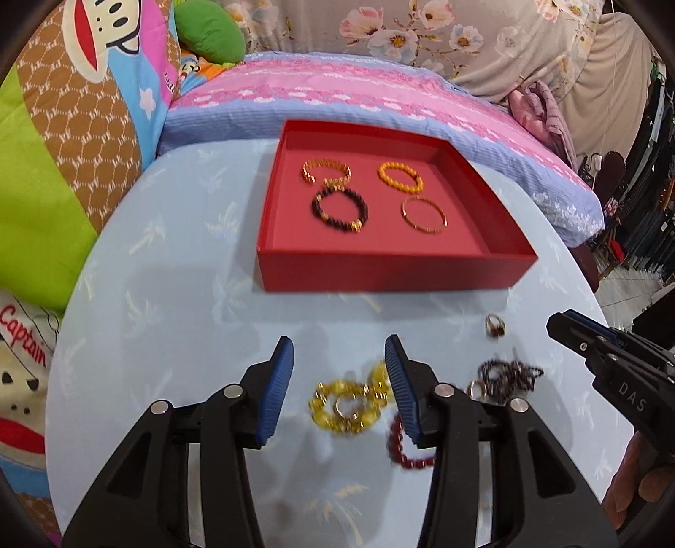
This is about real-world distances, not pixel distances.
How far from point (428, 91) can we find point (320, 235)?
2.651 ft

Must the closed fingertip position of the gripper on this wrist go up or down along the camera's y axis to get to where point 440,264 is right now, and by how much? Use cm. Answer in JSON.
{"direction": "up", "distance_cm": 4.2}

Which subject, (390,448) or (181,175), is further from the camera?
(181,175)

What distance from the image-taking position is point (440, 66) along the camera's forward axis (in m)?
0.852

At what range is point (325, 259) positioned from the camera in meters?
0.164

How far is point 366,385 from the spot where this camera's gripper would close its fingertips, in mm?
54

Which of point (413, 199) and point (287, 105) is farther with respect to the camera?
point (287, 105)

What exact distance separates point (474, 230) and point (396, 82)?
706mm

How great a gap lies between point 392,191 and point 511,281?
172mm

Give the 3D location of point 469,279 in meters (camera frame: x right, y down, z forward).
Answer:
(0.113, 0.005, 0.201)

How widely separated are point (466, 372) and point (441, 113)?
23.25 inches

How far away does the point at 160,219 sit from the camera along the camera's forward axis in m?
0.228

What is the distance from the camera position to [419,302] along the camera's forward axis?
20.7cm

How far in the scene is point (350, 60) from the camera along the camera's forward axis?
791 millimetres

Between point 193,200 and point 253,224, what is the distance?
0.089 metres

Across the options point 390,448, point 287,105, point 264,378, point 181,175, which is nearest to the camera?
point 264,378

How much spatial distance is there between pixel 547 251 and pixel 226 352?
0.409m

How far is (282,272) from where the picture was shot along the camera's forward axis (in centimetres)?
17.2

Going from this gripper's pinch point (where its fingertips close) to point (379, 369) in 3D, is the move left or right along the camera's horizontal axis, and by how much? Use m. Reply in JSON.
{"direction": "right", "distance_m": 0.029}

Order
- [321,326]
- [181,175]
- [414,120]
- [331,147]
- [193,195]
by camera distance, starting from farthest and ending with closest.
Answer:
[414,120], [331,147], [181,175], [193,195], [321,326]

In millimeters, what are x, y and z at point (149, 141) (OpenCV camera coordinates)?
(-297, -209, 289)

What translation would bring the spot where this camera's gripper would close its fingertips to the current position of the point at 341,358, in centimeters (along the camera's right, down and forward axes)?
(0.3, 2.3, 4.1)

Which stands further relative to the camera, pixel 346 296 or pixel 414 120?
pixel 414 120

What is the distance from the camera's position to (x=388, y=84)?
0.619 meters

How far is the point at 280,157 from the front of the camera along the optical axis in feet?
0.860

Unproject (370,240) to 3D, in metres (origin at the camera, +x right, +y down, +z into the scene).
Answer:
(0.031, -0.031, 0.241)

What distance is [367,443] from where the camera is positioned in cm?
13.8
